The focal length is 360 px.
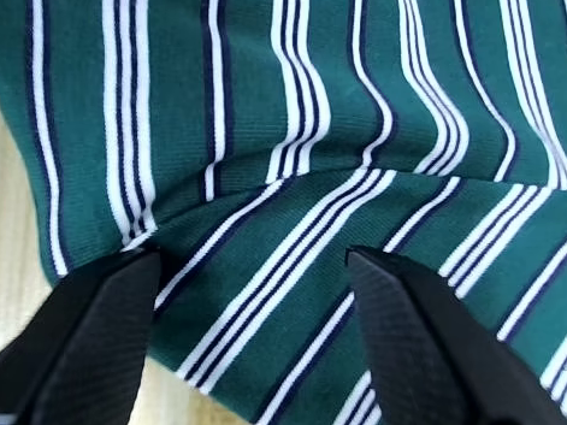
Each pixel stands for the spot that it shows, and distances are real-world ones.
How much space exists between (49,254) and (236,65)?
0.07 m

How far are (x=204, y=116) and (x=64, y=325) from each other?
60 mm

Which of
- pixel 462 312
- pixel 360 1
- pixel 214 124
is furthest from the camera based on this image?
pixel 360 1

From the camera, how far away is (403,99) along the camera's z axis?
127 mm

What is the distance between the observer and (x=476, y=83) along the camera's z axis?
143mm

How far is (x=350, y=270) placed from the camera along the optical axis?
0.326ft

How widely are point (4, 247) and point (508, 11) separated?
0.623 feet

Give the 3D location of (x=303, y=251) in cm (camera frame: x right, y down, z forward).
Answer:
(0.6, 1.1, 10.7)

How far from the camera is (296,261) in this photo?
10.6cm

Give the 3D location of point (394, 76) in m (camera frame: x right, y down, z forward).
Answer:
(0.037, -0.046, 0.129)

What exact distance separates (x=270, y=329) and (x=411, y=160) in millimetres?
70

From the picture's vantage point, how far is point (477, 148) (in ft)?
0.43

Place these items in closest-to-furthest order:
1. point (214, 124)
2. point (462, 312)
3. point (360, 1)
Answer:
point (462, 312), point (214, 124), point (360, 1)

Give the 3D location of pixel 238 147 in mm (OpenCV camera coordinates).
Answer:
(-12, -18, 99)

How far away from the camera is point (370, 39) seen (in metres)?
0.12

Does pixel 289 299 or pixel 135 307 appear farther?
pixel 289 299

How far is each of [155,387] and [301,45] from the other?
109 millimetres

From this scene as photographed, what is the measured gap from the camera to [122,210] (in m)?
0.09

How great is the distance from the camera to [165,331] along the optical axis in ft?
0.33

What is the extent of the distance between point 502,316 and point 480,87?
0.08 meters

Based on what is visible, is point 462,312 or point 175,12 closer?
point 462,312

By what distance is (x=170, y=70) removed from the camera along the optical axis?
95 millimetres

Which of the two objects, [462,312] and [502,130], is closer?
[462,312]
